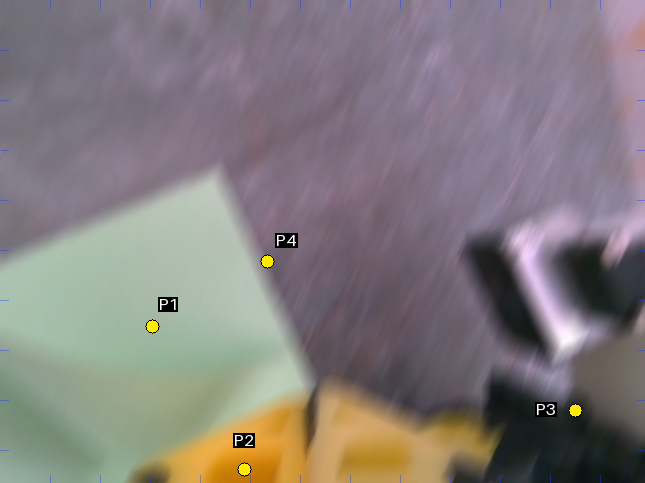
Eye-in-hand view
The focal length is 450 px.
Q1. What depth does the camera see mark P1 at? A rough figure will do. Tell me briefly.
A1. Close to 110 millimetres.

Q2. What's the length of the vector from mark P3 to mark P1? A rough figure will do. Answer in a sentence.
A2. I get 139 millimetres.

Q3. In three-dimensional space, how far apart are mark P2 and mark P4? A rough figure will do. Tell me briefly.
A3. Approximately 77 millimetres.

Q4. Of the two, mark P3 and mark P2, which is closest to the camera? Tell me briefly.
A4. Mark P2.

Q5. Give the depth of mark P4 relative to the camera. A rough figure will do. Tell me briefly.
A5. 142 millimetres.

